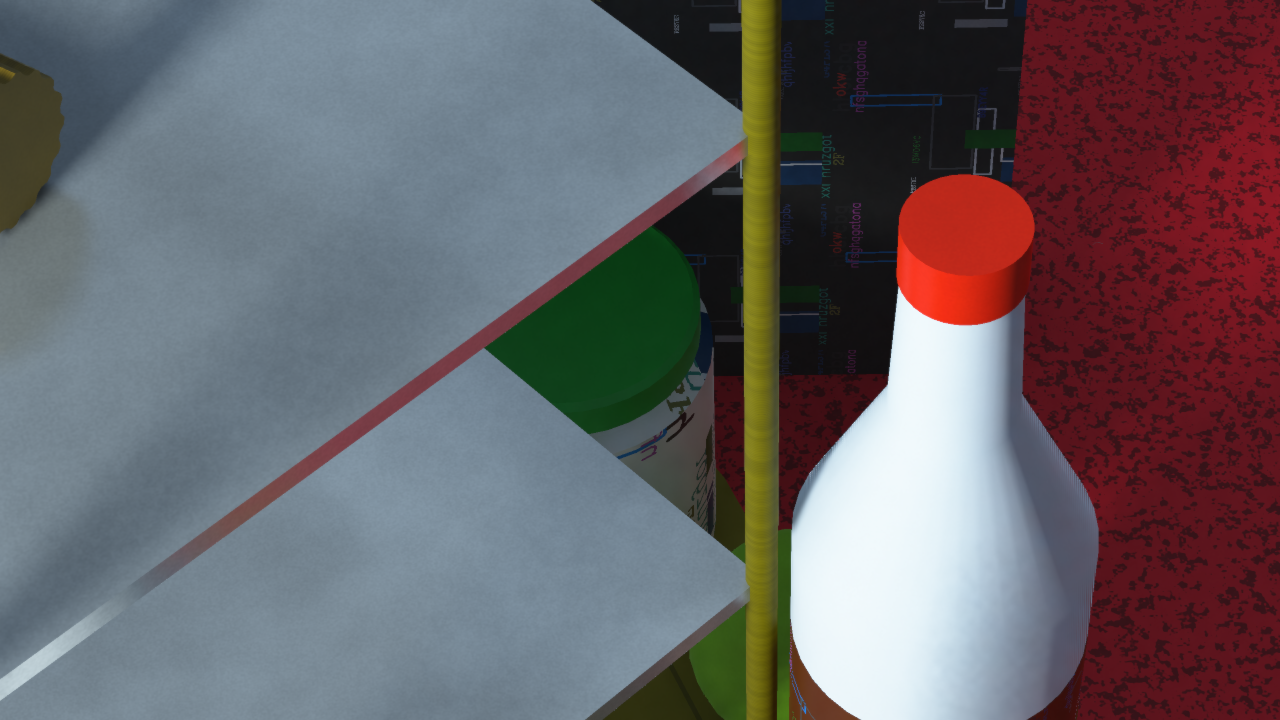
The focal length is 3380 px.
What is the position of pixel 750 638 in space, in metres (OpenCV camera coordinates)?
(0.028, 0.071, 0.865)

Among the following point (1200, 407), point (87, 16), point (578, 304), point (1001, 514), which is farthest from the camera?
point (1200, 407)

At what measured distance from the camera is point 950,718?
835mm

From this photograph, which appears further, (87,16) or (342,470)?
(342,470)

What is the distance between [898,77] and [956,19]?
0.094ft

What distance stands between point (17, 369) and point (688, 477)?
35.8 centimetres

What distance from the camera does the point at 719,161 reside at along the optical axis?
2.353 ft

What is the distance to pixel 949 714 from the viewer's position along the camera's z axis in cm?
83.3

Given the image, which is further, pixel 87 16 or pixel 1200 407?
pixel 1200 407

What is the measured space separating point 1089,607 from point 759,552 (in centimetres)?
8.4

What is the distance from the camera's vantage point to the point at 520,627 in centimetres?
84.2

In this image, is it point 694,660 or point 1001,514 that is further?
point 694,660

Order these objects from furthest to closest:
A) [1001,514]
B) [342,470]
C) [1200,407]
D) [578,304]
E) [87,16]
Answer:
[1200,407] → [578,304] → [342,470] → [1001,514] → [87,16]

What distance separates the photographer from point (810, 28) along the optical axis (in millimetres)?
985

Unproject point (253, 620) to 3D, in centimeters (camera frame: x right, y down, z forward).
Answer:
(-9.7, 6.5, 84.5)

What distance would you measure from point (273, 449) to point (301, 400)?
13 mm

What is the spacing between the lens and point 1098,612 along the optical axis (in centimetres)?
104.8

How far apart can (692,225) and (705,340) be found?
0.212ft

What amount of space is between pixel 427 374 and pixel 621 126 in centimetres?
7.7

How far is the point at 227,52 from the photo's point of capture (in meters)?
0.740

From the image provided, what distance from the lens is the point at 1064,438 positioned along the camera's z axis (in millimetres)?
1091

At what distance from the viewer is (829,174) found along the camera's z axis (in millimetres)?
1034

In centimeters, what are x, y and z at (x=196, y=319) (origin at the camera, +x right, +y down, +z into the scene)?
(-9.1, -0.8, 69.2)
